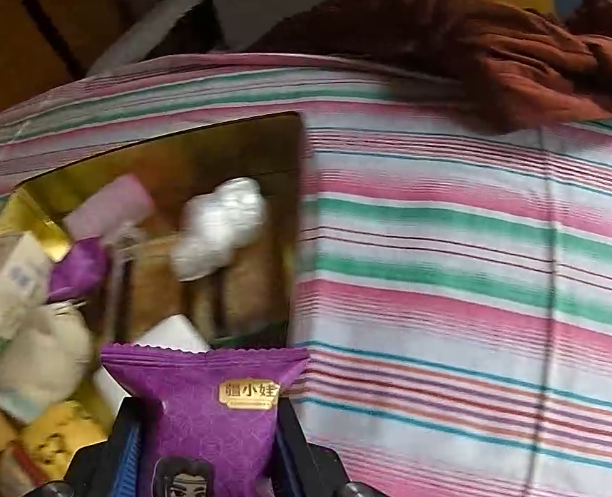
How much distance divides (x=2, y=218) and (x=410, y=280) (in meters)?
0.334

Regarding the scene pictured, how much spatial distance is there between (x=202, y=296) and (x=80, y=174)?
0.182m

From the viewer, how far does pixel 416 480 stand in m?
0.177

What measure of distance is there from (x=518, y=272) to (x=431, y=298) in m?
0.057

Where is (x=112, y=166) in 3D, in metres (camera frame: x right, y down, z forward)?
(-0.155, -0.070, 0.329)

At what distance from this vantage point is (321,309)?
248 mm

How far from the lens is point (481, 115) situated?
324mm

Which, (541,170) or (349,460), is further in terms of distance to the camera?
(541,170)

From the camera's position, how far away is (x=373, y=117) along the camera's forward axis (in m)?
0.349

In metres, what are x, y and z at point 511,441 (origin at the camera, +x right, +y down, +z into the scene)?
(0.103, 0.086, 0.178)

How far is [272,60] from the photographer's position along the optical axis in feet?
1.460

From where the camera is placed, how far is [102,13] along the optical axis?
3.814 ft

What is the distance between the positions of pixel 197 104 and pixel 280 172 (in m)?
0.178

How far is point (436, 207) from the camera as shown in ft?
0.906

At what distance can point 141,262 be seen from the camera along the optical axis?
0.276m

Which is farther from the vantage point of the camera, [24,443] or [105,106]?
[105,106]

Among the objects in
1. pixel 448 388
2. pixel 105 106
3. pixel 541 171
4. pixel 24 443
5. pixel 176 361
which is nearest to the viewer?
pixel 176 361

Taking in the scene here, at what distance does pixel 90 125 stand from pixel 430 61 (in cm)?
40.1

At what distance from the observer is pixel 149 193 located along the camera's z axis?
0.345 metres

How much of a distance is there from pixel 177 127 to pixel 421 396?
1.121 ft

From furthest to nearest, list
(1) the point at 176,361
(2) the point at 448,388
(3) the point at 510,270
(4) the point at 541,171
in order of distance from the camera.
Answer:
(4) the point at 541,171 → (3) the point at 510,270 → (2) the point at 448,388 → (1) the point at 176,361

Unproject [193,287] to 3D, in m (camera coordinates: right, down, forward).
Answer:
(-0.067, 0.023, 0.254)

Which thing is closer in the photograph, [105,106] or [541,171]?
[541,171]
